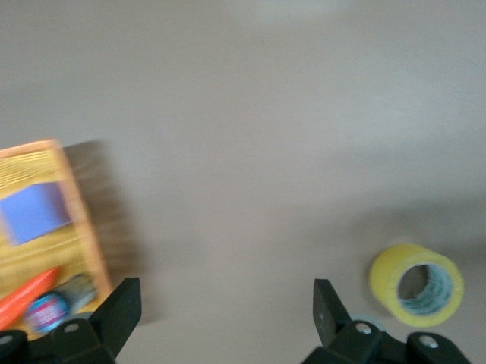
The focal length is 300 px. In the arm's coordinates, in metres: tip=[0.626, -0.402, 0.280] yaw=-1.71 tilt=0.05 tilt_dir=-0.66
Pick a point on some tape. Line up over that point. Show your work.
Tape: at (436, 303)
Where the gripper would land: (234, 219)
Offset right in the picture ≈ 0.286 m
Offset up in the picture ≈ -0.124 m
Picture right, in the arm's axes = (cos(yaw), sin(yaw)) = (cos(-1.71), sin(-1.71)) = (-0.139, -0.990)
Picture up, in the arm's axes = (-sin(yaw), cos(yaw)) = (0.990, -0.139)
Move = offset right × picture right + offset up × picture up = 0.286 × (-0.139, -0.990) + (-0.124) × (0.990, -0.139) = (-0.163, -0.266) m
New position = tip + move = (0.626, -0.402) + (-0.163, -0.266) = (0.463, -0.668) m
Distance to move = √((-0.163)² + (-0.266)²) = 0.312 m
Lined up already (within 0.02 m)? 0.312 ≥ 0.02, so no
